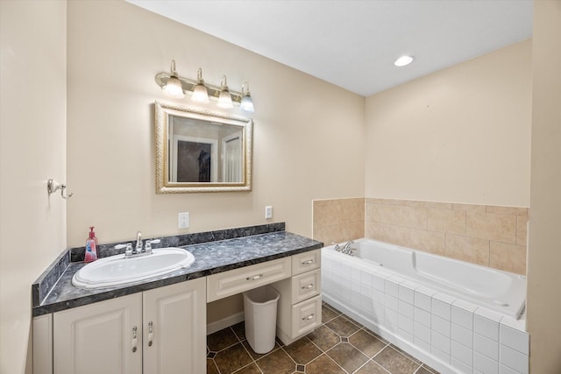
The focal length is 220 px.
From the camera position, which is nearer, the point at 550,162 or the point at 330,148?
the point at 550,162

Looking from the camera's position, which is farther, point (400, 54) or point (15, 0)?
point (400, 54)

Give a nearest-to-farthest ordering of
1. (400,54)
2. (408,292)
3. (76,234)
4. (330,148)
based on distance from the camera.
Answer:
1. (76,234)
2. (408,292)
3. (400,54)
4. (330,148)

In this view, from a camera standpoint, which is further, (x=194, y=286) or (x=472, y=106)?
(x=472, y=106)

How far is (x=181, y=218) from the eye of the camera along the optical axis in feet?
5.57

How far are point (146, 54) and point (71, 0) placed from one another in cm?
43

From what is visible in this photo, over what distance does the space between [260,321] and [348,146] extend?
2.20 m

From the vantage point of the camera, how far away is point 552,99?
1.08 m

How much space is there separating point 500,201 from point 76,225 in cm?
327

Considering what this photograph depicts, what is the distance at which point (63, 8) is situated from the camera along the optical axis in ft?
4.20

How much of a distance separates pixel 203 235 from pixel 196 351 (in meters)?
0.76

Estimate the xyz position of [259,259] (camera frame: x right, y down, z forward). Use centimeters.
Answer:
(-14, 47, 145)

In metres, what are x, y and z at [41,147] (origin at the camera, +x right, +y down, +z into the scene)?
(-1.05, -0.17, 0.99)

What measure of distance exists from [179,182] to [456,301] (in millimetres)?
2096

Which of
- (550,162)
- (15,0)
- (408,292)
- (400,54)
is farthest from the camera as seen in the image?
(400,54)

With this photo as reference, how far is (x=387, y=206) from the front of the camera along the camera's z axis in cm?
285

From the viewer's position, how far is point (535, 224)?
1132mm

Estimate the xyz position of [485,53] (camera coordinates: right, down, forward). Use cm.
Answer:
(187, -122, 206)

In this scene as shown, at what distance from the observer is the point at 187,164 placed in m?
1.72

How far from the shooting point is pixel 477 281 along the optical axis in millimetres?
2074

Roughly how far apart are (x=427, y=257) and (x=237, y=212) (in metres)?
2.08

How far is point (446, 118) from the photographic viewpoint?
2.32 metres

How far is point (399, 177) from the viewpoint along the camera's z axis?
2729 mm
